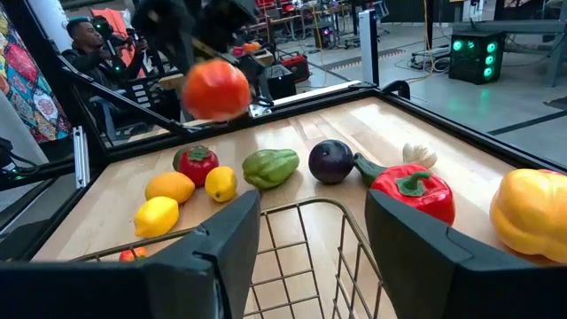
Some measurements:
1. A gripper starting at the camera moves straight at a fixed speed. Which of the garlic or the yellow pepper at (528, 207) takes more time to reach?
the garlic
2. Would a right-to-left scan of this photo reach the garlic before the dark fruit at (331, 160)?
yes
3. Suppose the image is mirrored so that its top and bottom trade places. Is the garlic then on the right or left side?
right
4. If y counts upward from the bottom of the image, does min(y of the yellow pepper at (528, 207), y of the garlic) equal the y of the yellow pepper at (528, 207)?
yes
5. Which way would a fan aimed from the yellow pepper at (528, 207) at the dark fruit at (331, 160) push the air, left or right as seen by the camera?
left
